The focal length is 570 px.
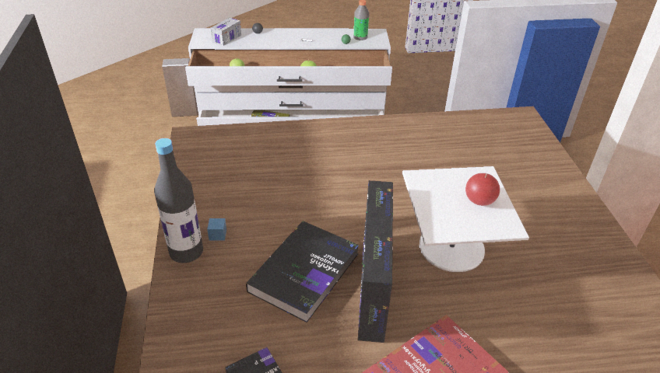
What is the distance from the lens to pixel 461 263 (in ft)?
4.16

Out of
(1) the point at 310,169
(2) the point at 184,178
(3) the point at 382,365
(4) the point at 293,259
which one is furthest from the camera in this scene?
(1) the point at 310,169

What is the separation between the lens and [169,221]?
1184 mm

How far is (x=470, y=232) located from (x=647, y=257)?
151.8cm

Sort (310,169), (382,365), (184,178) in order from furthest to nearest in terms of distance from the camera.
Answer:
(310,169), (184,178), (382,365)

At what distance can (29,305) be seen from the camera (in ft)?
4.13

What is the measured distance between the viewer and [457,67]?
2.57 m

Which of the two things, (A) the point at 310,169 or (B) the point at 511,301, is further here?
(A) the point at 310,169

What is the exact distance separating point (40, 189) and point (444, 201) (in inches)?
37.18

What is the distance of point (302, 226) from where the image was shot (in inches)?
51.90

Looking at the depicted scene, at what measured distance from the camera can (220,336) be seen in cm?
112.5

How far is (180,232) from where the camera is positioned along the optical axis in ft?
3.96

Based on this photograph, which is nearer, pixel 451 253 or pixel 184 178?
pixel 184 178

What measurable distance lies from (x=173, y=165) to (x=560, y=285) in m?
0.85

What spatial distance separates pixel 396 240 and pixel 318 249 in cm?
19.2

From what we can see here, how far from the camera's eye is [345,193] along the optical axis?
145.4 centimetres

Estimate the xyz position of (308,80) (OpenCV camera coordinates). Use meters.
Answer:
(-0.092, -0.456, 2.465)

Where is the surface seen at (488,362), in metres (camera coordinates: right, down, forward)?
(0.294, 0.328, 1.067)

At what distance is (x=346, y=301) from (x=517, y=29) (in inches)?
69.04

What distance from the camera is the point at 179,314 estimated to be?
3.814ft

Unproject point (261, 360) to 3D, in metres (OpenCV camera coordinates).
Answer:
(-0.126, 0.320, 1.052)

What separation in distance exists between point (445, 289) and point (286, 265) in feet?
1.12

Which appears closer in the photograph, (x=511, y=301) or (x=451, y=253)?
(x=511, y=301)
